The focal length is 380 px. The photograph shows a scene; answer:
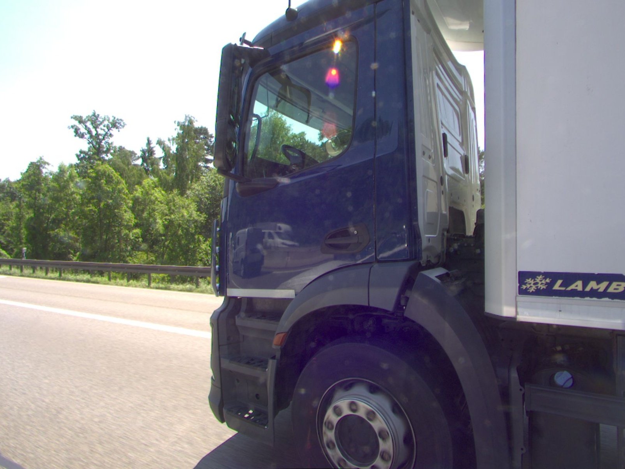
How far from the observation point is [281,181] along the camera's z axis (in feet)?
7.94

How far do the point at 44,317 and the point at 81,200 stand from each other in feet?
109

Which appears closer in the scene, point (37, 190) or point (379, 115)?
point (379, 115)

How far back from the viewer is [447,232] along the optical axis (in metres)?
2.01

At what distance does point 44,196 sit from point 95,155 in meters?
13.3

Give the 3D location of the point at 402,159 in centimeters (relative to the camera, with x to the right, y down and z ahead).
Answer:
(47, -37, 198)

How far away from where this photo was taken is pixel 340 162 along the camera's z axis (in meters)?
2.39

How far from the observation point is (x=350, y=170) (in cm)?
215

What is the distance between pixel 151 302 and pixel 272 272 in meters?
8.74

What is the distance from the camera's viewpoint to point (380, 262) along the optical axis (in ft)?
6.61

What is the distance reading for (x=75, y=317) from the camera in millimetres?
8074

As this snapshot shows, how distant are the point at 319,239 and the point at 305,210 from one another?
0.63ft

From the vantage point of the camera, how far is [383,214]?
2.03 meters

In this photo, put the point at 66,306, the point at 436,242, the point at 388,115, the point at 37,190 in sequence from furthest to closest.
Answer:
the point at 37,190
the point at 66,306
the point at 388,115
the point at 436,242

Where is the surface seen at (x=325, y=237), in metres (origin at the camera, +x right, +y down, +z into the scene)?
(0.08, 0.01, 2.23)

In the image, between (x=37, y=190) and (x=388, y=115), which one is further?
(x=37, y=190)

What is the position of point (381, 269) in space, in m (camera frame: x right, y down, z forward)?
(0.38, 0.18, 2.06)

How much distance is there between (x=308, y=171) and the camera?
253cm

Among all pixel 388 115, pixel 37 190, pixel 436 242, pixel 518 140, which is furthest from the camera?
pixel 37 190

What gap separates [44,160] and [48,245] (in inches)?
340

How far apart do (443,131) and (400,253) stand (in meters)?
0.66

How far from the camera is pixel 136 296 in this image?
11.4 meters
